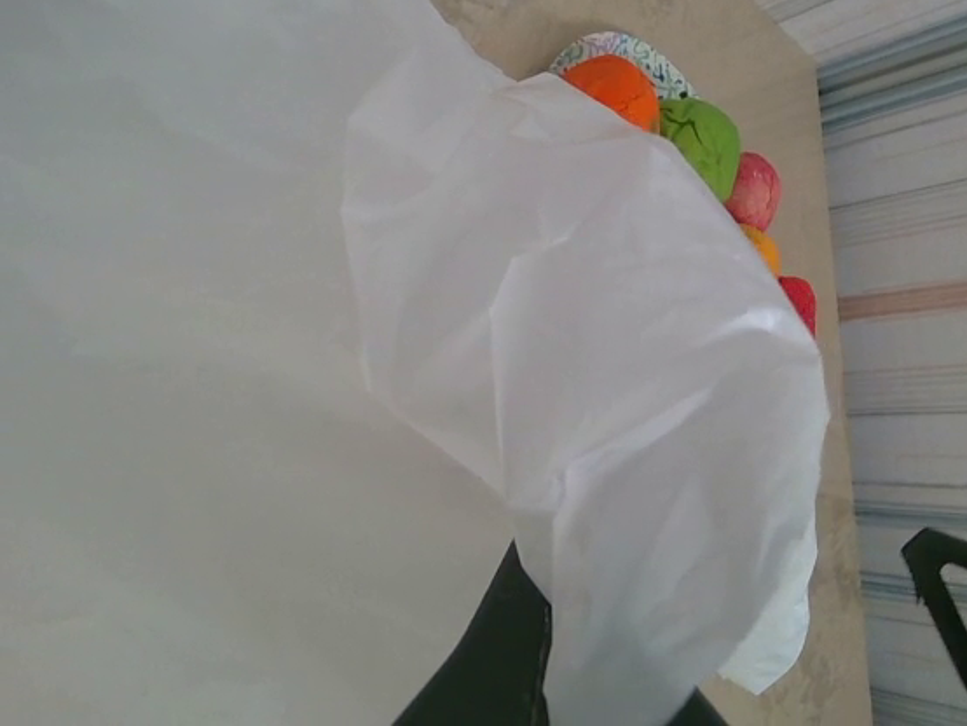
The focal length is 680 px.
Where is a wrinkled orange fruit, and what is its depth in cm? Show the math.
Location: (615, 81)
Opposite edges: (583, 62), (659, 110)
Apparent size = √((659 − 583)² + (110 − 62)²) = 90 px
True size ≈ 4.7 cm
Distance from the camera = focal length × true size / apparent size = 680 × 4.7 / 90 = 35.5 cm
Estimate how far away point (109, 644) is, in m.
0.205
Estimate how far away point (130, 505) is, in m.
0.220
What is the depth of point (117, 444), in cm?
22.1
